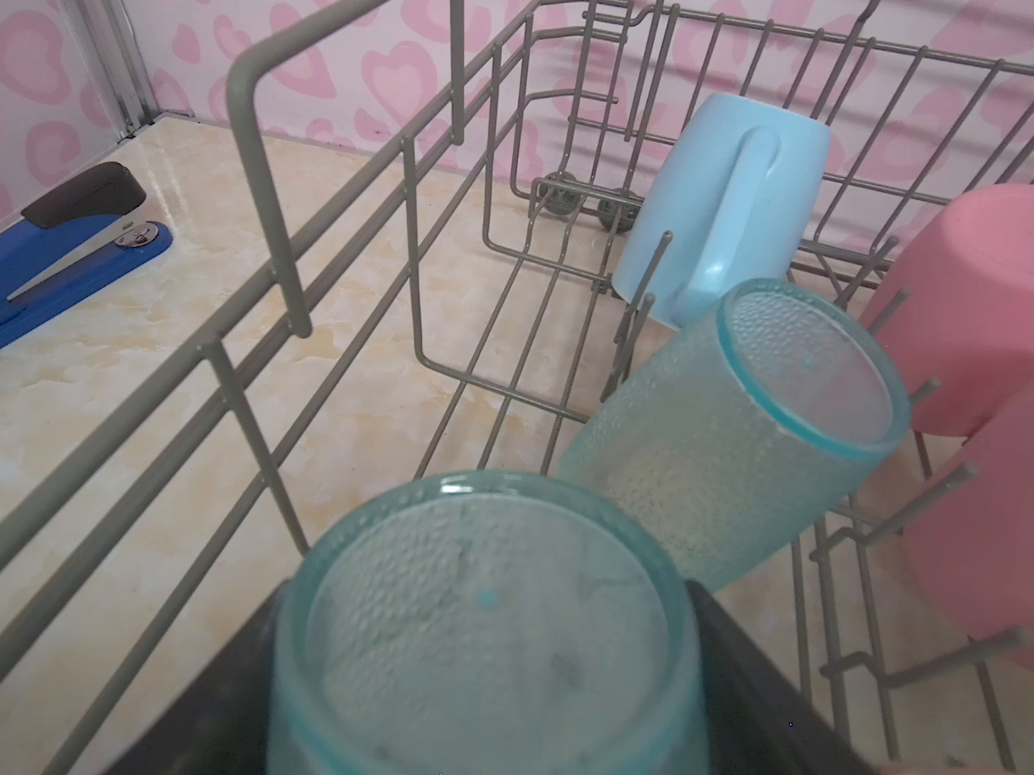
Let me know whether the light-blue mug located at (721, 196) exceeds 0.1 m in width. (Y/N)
N.
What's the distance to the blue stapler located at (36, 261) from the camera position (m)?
0.313 m.
